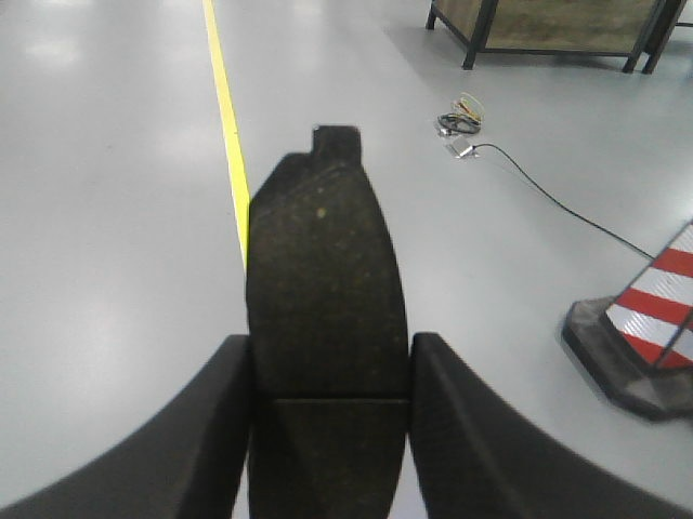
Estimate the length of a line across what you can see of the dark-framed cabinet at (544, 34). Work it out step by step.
Physical size ≈ 114.0 cm
Edges: (455, 34), (649, 34)
Size in the image = 649 − 455 = 194 px
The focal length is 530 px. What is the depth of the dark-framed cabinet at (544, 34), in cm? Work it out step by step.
Depth = focal length × physical size / size in the image = 530 × 114.0 / 194 = 311.4 cm
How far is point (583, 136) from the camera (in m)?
2.56
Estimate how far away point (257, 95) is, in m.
2.49
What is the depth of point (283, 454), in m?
0.12
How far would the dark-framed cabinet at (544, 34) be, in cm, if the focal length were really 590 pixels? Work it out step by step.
Depth = focal length × physical size / size in the image = 590 × 114.0 / 194 = 346.7 cm
